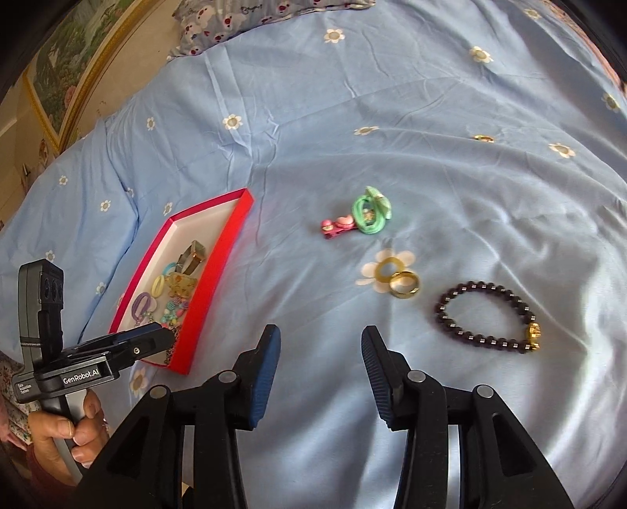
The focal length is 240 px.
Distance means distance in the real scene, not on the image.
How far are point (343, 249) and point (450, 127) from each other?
27.8cm

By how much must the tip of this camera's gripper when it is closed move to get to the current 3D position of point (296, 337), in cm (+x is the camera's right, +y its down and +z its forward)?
(-1.8, 1.6, 4.9)

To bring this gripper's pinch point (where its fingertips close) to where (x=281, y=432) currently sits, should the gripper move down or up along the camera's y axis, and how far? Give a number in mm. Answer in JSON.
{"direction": "down", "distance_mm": 66}

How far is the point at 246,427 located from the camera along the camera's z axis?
64 millimetres

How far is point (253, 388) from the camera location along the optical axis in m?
0.073

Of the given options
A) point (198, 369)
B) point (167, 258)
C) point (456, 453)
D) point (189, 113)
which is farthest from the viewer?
point (189, 113)

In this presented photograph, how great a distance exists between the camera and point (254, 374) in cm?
8.0

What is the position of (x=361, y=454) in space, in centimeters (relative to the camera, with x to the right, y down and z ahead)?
(2.3, 9.8, 9.9)

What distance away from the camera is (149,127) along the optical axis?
0.521 meters

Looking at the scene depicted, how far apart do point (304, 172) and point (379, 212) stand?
0.183 metres

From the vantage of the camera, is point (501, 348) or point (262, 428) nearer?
point (501, 348)

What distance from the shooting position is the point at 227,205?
385mm

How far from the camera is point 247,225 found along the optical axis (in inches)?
13.63

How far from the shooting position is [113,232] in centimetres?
61.5

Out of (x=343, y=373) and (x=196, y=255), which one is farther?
(x=196, y=255)

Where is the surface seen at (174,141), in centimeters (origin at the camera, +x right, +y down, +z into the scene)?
(-41.5, -36.9, 53.5)

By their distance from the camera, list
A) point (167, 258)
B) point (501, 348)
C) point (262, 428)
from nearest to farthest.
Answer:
point (501, 348) < point (262, 428) < point (167, 258)

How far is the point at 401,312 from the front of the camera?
6.30 inches

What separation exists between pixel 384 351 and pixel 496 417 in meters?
0.053

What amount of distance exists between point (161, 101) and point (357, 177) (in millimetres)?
657

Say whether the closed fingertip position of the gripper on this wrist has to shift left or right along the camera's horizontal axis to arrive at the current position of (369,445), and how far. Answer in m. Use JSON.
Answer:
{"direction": "right", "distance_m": 0.026}

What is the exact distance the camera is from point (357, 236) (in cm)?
23.1

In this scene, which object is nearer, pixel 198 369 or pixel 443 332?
pixel 443 332

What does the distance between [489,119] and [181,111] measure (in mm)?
716

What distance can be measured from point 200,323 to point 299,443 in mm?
178

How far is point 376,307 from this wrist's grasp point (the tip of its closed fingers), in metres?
0.058

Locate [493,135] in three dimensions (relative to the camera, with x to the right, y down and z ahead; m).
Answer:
(0.254, -0.193, 0.240)
